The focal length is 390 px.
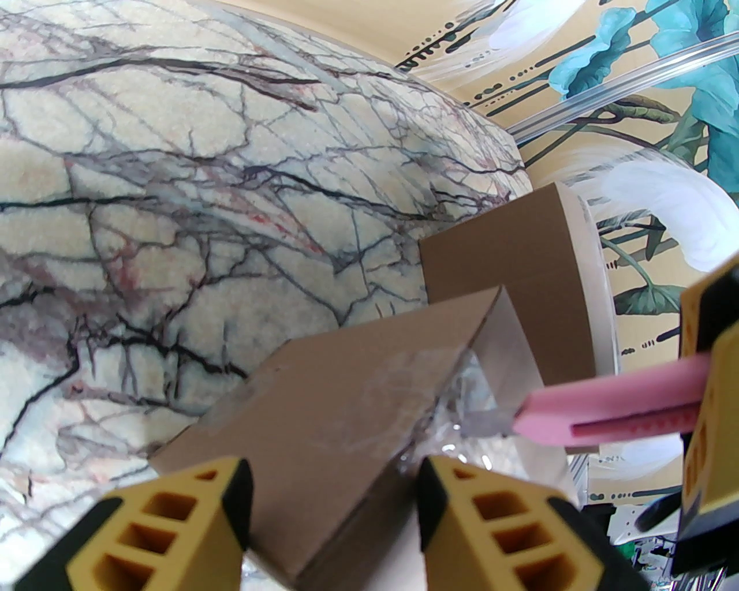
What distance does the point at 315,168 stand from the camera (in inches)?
12.88

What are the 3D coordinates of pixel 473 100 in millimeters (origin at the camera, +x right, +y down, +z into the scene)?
(265, -351, 641)

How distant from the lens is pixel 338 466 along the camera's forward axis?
0.101 m

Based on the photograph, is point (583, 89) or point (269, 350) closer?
point (269, 350)

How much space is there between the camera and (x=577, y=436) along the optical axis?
0.076m

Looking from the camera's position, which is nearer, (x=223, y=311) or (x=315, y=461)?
(x=315, y=461)

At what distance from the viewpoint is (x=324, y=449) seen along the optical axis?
0.114 meters

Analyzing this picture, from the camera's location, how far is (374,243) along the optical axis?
1.155ft

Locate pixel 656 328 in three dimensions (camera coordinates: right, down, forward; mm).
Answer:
(669, 94, 572)

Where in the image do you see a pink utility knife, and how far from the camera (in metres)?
[612, 410], 0.064 metres

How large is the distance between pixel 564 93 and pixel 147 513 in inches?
35.09

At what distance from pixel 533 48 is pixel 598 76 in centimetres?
23.0

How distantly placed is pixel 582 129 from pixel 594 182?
12.4cm

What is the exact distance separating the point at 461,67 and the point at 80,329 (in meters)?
0.625

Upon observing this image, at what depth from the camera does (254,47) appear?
1.047ft

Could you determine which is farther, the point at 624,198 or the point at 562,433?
the point at 624,198

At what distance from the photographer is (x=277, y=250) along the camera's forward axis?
282mm

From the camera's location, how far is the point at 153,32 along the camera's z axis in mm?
249
